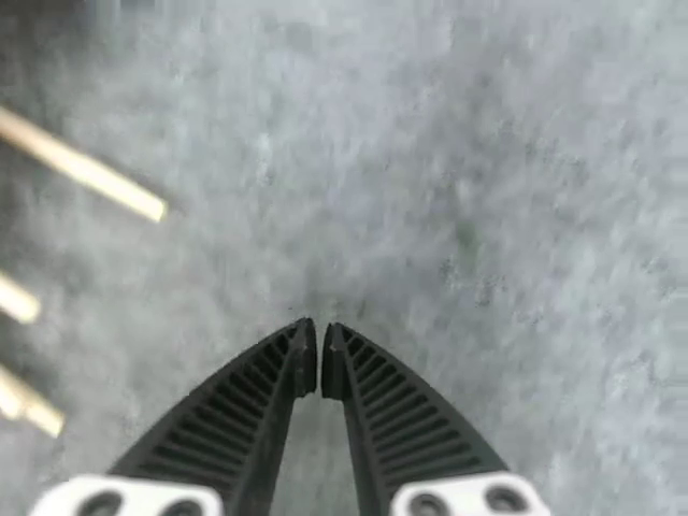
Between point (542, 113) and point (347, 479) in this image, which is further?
point (542, 113)

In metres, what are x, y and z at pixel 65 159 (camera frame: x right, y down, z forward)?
(-0.081, -0.028, 0.136)

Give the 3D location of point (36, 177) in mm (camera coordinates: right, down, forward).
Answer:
(-89, -23, 137)

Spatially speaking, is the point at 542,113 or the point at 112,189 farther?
the point at 542,113

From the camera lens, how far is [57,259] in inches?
5.31

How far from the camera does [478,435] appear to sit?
0.089m

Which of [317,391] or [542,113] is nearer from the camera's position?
[317,391]

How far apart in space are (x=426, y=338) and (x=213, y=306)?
0.063 meters

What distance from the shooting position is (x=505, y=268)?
15.2 cm

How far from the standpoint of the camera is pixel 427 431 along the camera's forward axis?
0.297ft

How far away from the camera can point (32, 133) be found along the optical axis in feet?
0.447

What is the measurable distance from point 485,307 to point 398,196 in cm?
4.4

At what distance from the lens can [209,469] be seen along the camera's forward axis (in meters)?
0.081

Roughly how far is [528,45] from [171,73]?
11.4 cm

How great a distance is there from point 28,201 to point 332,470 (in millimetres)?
114

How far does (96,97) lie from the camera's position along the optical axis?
14.1 centimetres

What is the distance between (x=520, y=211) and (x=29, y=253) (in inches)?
5.70

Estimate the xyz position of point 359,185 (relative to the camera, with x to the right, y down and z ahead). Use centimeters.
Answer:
(0.1, -2.2, 14.9)

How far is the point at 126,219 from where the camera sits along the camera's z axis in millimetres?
138

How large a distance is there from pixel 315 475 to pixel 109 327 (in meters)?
0.071

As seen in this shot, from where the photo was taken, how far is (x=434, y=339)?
0.146 m
